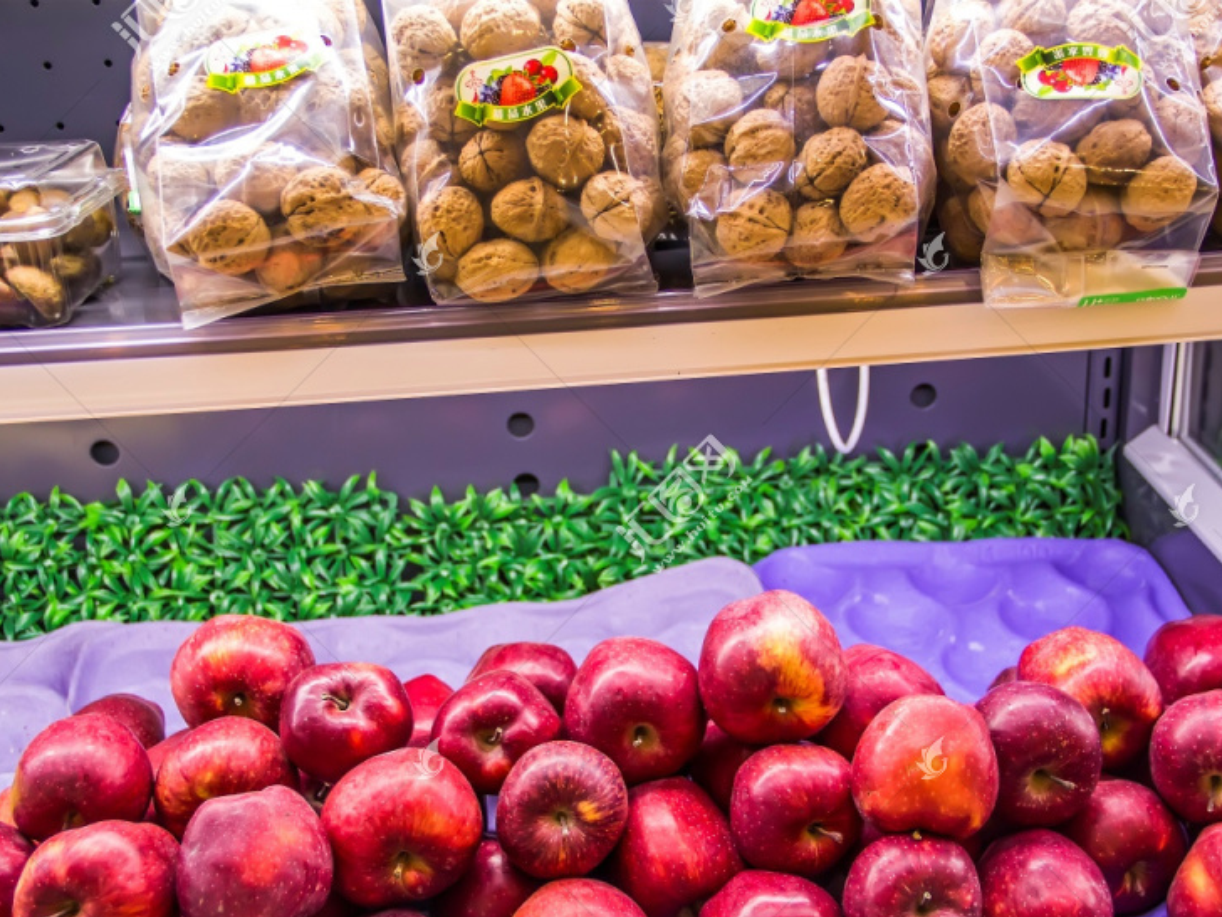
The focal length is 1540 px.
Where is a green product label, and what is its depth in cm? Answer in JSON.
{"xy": [1081, 73], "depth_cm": 73.0}
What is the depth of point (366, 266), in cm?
71.7
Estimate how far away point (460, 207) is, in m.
0.71
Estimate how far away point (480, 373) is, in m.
0.72
